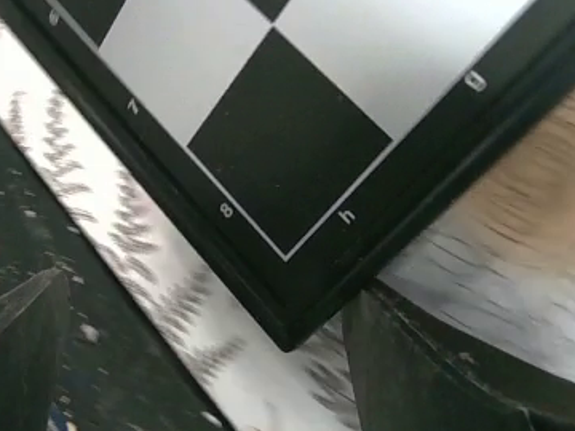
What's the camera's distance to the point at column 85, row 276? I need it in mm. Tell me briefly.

Around 203 mm.

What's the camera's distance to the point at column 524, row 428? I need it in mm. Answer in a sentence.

It's 68 mm away.

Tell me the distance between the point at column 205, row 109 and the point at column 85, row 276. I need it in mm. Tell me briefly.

Close to 89 mm.

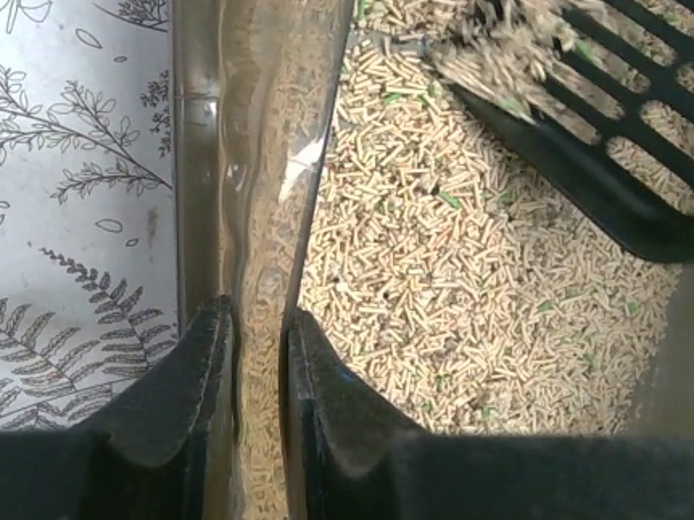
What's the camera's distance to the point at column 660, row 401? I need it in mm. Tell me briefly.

Around 318 mm.

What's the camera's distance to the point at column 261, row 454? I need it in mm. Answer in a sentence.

It's 127 mm away.

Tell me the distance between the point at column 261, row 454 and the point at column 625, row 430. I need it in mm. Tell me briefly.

Close to 244 mm.

